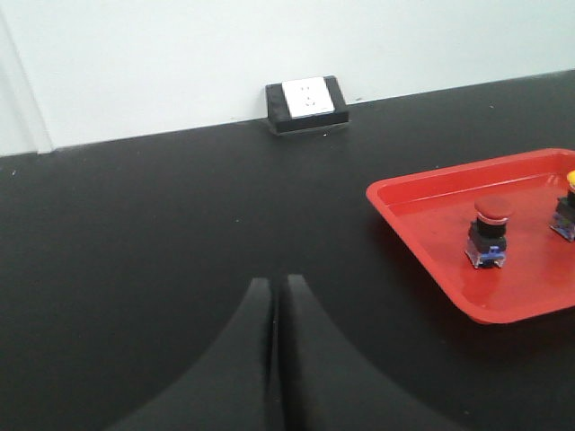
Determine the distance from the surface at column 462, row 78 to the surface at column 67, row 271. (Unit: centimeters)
Approximately 87.8 cm.
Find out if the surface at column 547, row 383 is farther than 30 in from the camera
no
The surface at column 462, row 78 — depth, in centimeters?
It's 99.4 cm away.
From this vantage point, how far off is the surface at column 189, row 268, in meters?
The surface at column 189, row 268 sits about 0.537 m away.
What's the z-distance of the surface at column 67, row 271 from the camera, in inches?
21.5 in, roughly.
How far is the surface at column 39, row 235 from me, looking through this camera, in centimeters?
61.6 cm.
